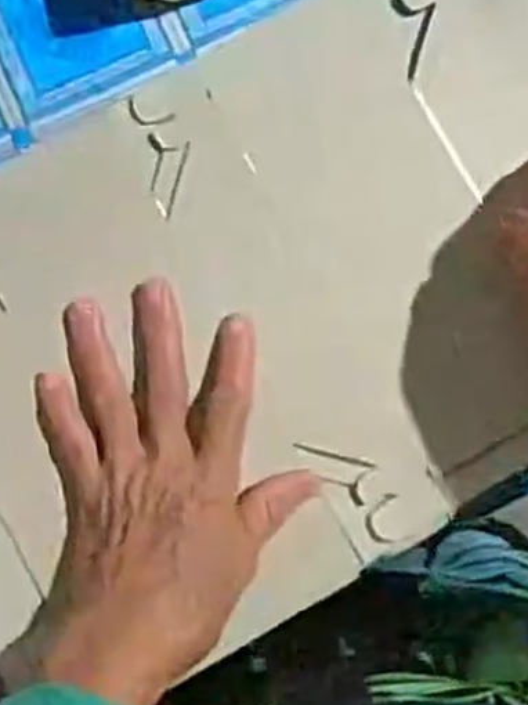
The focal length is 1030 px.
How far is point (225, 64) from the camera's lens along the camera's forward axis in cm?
49.1

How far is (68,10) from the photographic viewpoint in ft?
1.667

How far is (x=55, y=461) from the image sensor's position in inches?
19.42

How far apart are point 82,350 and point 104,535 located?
0.287ft

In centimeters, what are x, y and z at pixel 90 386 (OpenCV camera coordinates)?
(-8.3, 1.6, 48.6)

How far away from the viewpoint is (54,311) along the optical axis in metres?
0.499

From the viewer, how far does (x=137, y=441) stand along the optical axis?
48.4cm

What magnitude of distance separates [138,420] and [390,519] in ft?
0.420

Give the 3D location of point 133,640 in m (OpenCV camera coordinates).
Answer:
(-0.054, 0.117, 0.426)

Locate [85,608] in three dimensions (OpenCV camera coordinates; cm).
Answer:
(-7.7, 10.9, 44.5)

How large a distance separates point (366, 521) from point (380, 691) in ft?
0.280

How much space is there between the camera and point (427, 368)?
489mm

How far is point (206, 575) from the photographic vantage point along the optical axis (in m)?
0.455

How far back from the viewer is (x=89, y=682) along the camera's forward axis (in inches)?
16.72

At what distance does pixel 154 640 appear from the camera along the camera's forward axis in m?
0.431
